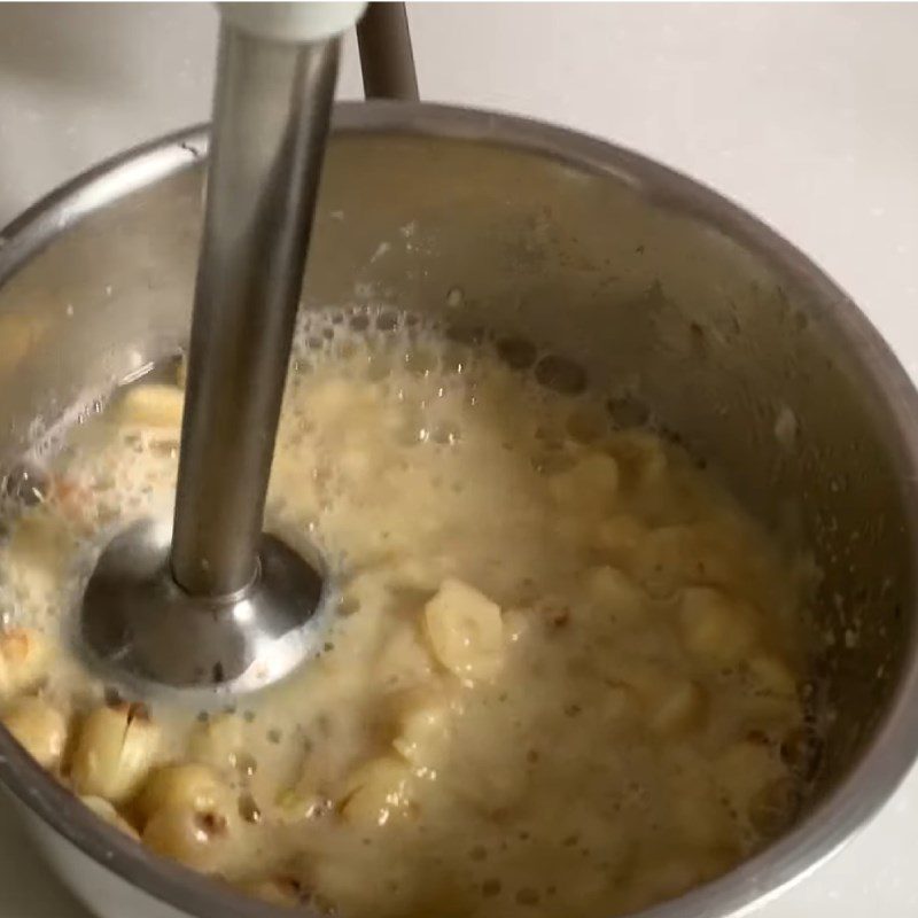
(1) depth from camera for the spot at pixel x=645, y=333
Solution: The camera is 61.1 cm from the spot at pixel x=645, y=333.
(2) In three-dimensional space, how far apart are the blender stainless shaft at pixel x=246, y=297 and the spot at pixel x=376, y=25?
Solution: 18.2 cm or so.
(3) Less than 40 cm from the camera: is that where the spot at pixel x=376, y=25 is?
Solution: No.
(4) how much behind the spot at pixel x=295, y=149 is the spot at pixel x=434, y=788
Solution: by 11.2 cm
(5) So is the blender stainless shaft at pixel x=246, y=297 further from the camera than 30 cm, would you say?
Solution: Yes.
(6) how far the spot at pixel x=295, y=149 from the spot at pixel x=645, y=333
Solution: 21.1 cm or so.
